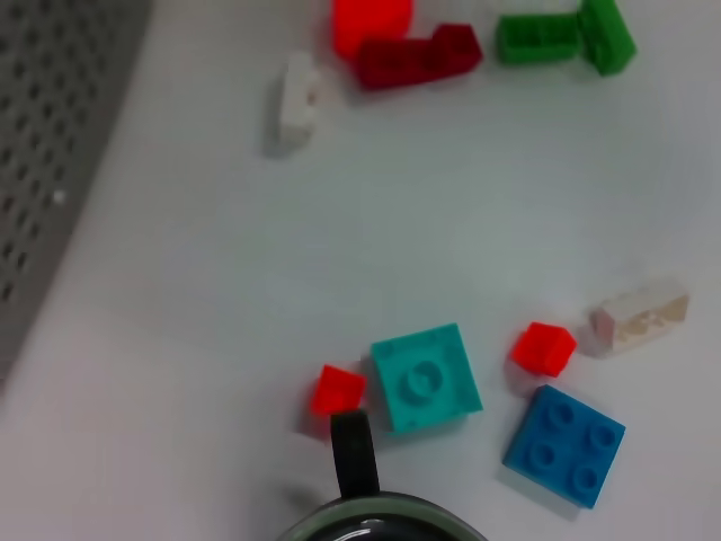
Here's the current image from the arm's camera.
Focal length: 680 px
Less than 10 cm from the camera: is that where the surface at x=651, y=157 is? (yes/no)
no
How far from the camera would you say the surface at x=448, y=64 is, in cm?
26.8 cm
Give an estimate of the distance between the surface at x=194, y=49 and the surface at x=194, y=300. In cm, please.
10.1 cm
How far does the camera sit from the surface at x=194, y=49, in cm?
27.0 cm
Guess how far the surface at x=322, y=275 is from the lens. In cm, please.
25.0 cm
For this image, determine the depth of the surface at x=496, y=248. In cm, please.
25.9 cm
